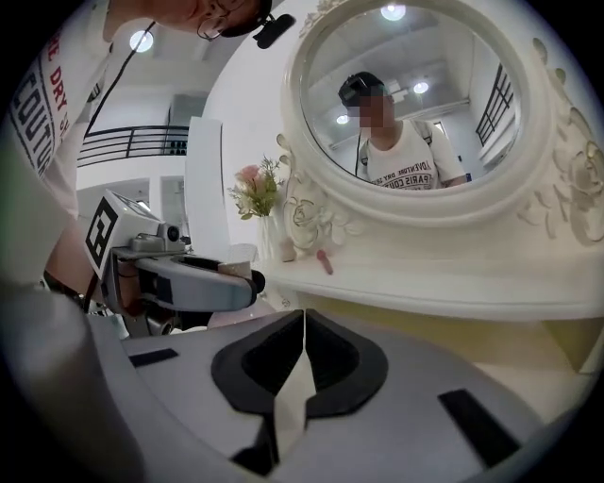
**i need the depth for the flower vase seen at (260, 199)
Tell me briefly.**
Estimated at 386 mm.

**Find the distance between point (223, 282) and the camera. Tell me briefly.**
Its depth is about 96 mm.

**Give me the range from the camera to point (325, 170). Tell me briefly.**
250 mm.

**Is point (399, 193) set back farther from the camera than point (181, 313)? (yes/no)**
yes

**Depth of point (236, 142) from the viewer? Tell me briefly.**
Approximately 645 mm.

